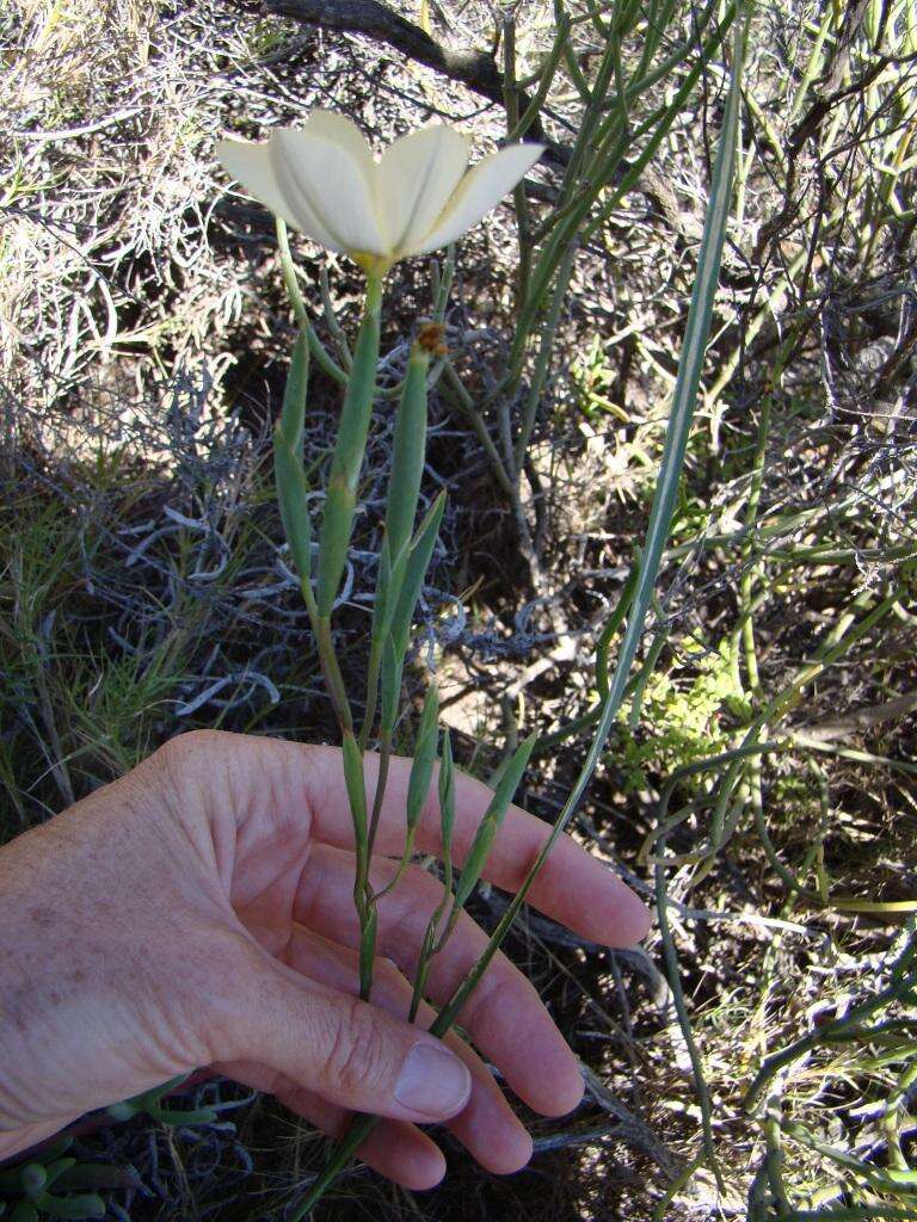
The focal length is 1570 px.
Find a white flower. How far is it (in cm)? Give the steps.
Location: (373, 189)
Edges: (226, 168), (505, 193)
Size in the image = √((505 − 226)² + (193 − 168)²) = 280 px
Real size ≈ 6.0 cm
Distance from the camera = focal length × real size ÷ size in the image = 1570 × 6.0 ÷ 280 = 33.6 cm
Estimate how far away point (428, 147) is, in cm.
33.2
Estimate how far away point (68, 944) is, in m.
0.43
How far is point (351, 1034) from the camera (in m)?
0.44
